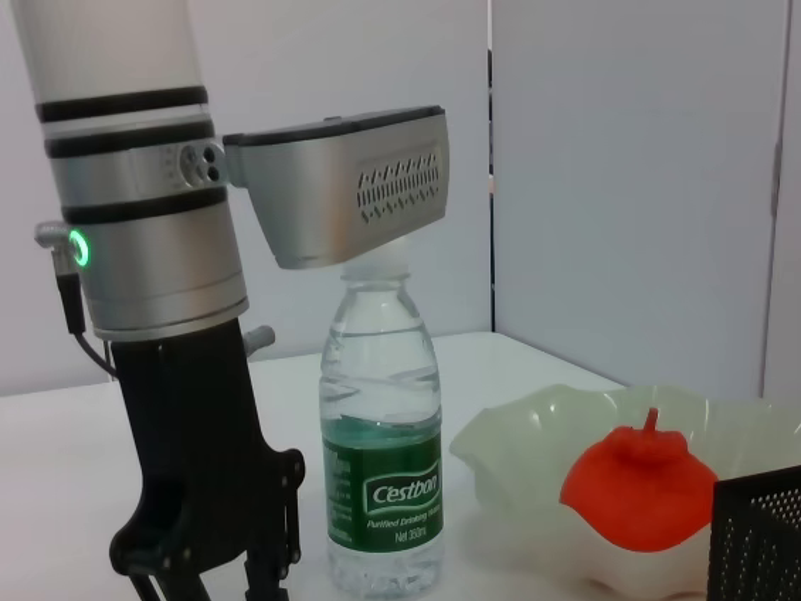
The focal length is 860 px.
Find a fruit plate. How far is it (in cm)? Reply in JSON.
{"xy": [525, 438], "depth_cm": 53.5}
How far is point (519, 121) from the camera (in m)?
0.851
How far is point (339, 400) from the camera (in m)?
0.403
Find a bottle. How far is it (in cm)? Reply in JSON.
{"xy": [379, 454], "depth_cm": 40.2}
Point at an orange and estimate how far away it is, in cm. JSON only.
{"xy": [642, 489], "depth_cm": 42.8}
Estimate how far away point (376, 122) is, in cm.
30.5
